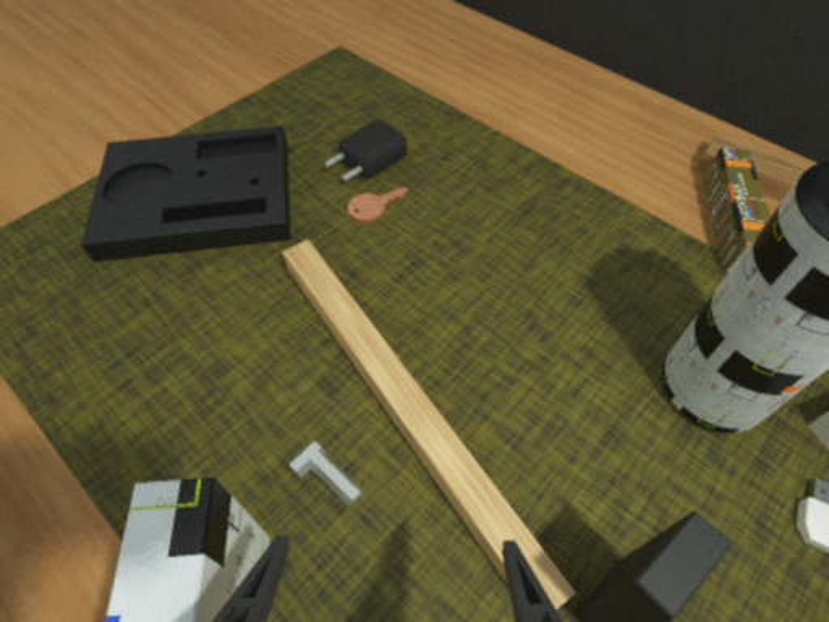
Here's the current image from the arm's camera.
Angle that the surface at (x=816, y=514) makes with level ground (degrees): 1 degree
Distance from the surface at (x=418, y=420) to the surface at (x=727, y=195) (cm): 24.3 cm
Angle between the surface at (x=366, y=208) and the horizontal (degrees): 1 degree
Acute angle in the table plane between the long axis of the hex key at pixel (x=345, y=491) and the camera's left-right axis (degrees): 42 degrees
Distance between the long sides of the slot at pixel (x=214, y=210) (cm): 1.3 cm
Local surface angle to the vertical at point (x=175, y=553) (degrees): 90 degrees
